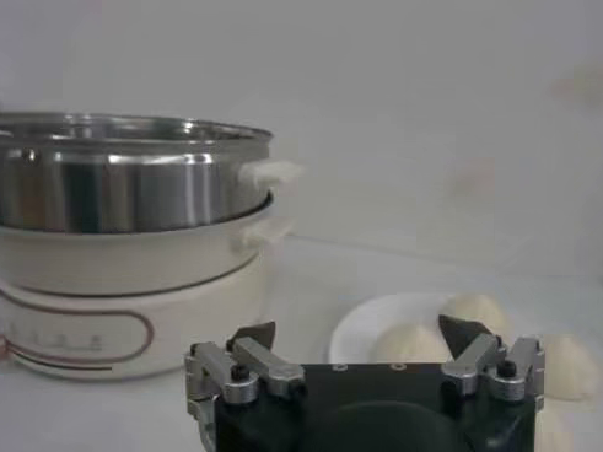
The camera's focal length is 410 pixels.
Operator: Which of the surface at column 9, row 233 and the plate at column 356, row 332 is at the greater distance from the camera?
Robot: plate at column 356, row 332
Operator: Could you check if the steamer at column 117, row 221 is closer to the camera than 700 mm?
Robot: Yes
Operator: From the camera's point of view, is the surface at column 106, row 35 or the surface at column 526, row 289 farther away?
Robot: surface at column 106, row 35
